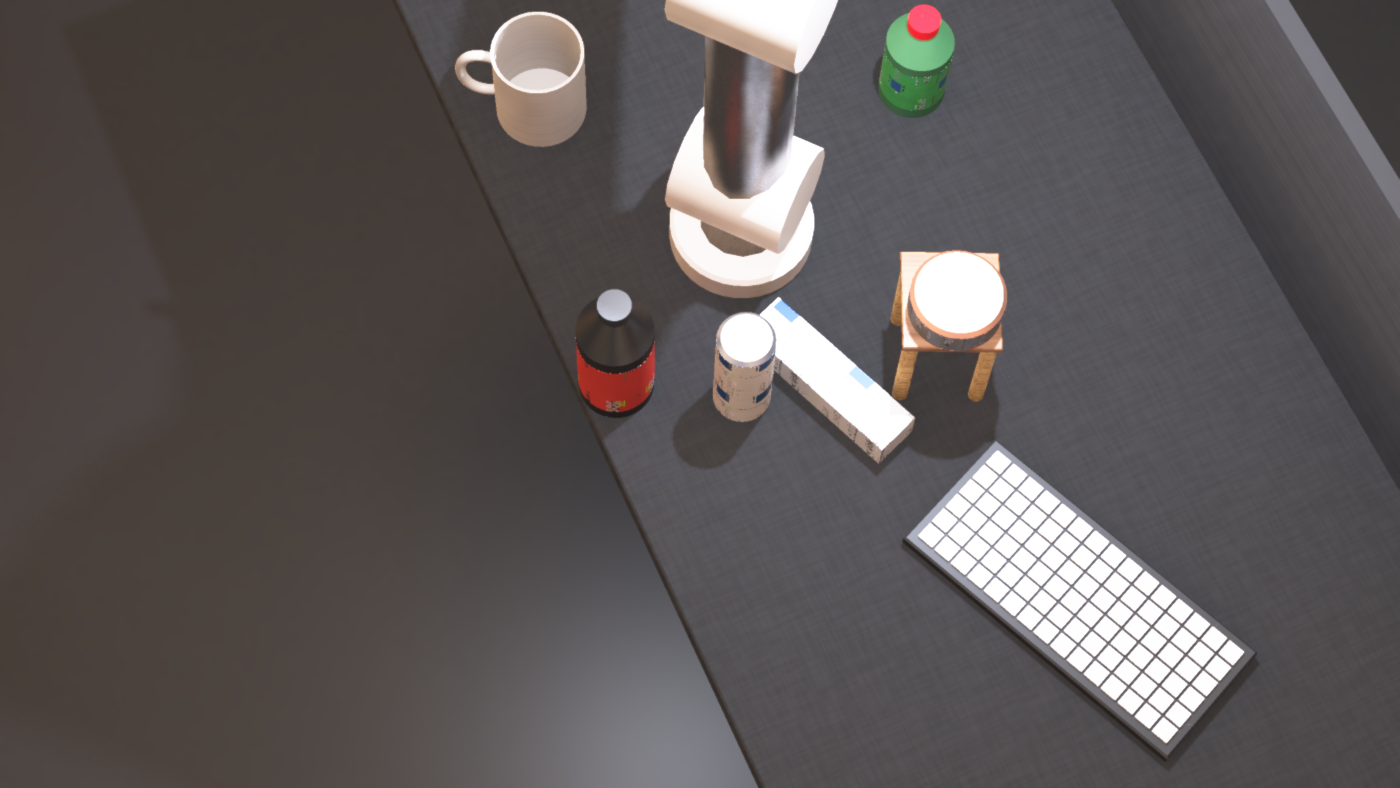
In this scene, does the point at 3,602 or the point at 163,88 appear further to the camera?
the point at 163,88

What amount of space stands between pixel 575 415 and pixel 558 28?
2.519ft

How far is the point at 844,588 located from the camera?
90.30 inches

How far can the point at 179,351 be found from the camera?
3.107 m

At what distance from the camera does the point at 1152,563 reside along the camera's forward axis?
7.573 feet

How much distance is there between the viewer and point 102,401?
121.25 inches

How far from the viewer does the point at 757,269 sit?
93.52 inches

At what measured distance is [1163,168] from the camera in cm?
246.4

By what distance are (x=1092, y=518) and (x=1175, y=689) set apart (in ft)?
0.565

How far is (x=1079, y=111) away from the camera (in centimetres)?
248.7

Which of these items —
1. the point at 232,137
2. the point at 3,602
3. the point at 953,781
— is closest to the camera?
the point at 953,781

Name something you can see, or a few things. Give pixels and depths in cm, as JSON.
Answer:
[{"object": "keyboard", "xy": [1080, 599], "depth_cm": 227.6}, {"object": "can", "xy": [956, 300], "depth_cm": 223.0}]

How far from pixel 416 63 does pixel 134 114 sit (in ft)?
1.180

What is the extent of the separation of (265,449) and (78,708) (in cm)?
37.3

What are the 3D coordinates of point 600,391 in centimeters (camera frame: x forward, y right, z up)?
(230.2, -8.9, 0.2)

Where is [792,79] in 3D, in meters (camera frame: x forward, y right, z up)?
(2.103, 0.076, 0.258)

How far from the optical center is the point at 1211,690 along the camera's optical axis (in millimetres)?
2249

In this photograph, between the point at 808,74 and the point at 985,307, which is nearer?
the point at 985,307
